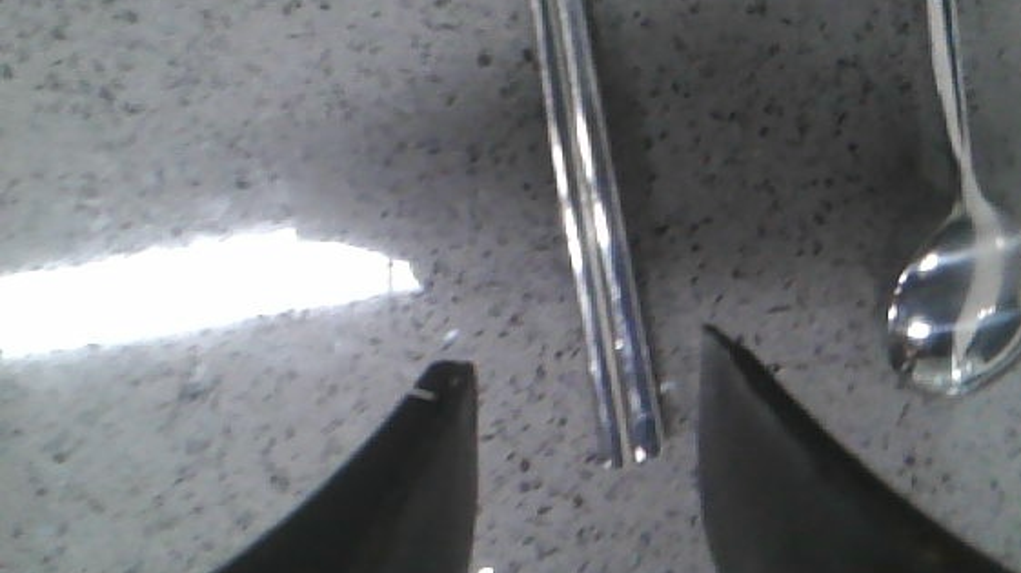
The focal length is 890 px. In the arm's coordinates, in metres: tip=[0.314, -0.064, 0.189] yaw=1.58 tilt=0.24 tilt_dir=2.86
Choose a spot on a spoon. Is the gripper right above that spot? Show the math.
Spoon: at (969, 299)
Where the gripper would land: (570, 280)
Offset right in the picture ≈ 0.088 m
Offset up in the picture ≈ -0.008 m
Picture right, in the arm's axes = (cos(yaw), sin(yaw)) = (cos(1.58), sin(1.58)) = (-0.009, 1.000)
Picture up, in the arm's axes = (-sin(yaw), cos(yaw)) = (-1.000, -0.009)
Move = offset right × picture right + offset up × picture up = 0.088 × (-0.009, 1.000) + (-0.008) × (-1.000, -0.009) = (0.007, 0.088) m
Goal = tip + move = (0.314, -0.064) + (0.007, 0.088) = (0.321, 0.024) m
Length of the move = √(0.007² + 0.088²) = 0.088 m
Lined up (within 0.02 m)? 0.088 ≥ 0.02, so no
